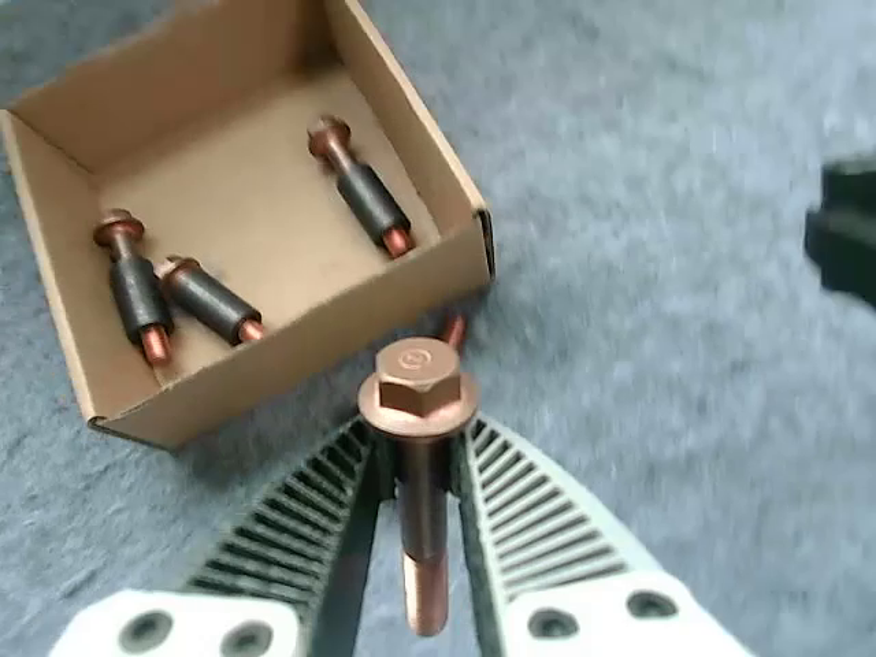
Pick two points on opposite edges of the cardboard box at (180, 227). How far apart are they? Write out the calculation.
Real size: about 15.1 cm
Opposite edges: (48, 296), (421, 102)
Size in the image = sqrt((421 - 48)^2 + (296 - 102)^2) = 420 px
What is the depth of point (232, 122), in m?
0.30
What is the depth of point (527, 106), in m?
0.28
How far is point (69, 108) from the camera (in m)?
0.27
